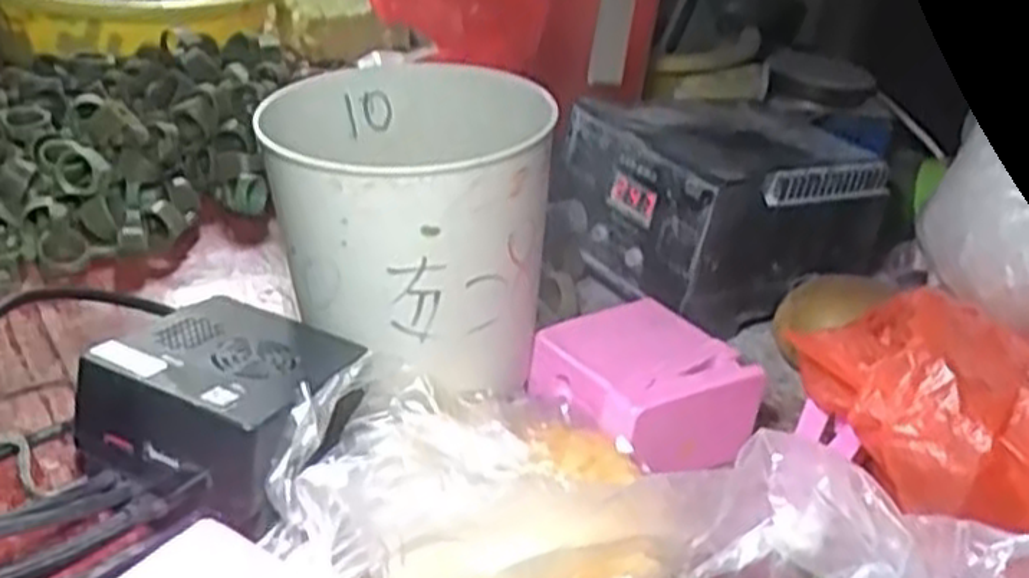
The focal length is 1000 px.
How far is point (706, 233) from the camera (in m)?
0.496
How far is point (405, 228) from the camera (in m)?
0.368
